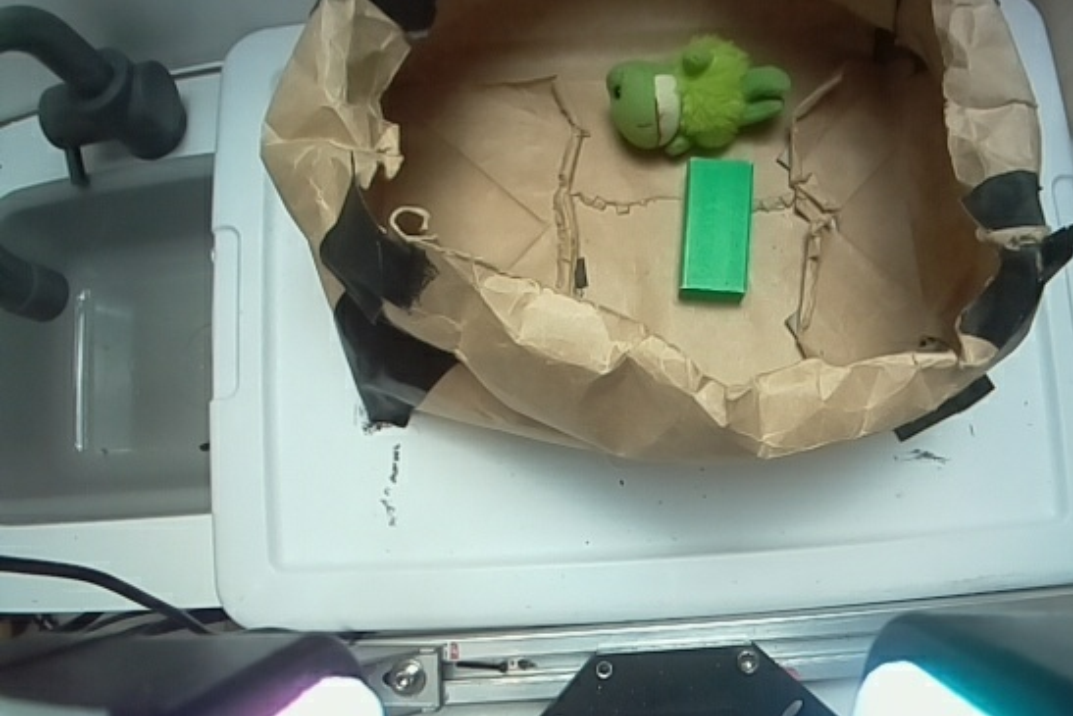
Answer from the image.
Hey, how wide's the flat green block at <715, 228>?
About 2.9 centimeters
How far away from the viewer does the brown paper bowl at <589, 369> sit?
About 18.6 centimeters
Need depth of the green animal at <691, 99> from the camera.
About 26.9 centimeters
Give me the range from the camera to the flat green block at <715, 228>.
About 28.2 centimeters
